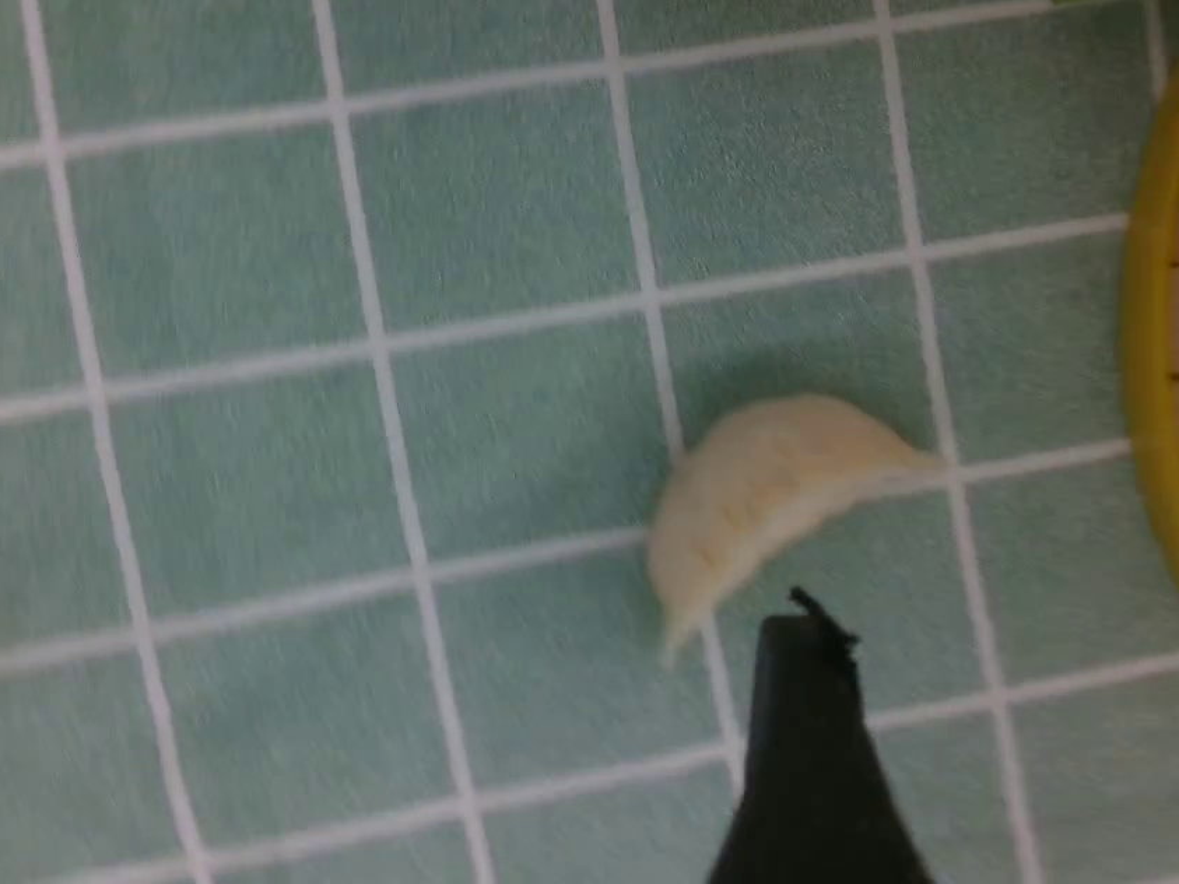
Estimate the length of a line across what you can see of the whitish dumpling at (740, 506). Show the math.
True size: about 4.9 cm
Edge pixels: (646, 570), (875, 418)
Size in pixels = sqrt((875 - 646)^2 + (570 - 418)^2) = 275 px
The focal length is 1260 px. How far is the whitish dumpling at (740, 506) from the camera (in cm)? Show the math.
Distance = focal length * true size / size in pixels = 1260 * 4.9 / 275 = 22.5 cm
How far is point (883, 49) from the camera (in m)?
0.228
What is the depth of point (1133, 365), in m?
0.226
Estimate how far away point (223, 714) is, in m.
0.221
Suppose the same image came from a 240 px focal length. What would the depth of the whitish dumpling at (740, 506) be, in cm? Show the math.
Distance = focal length * true size / size in pixels = 240 * 4.9 / 275 = 4.3 cm
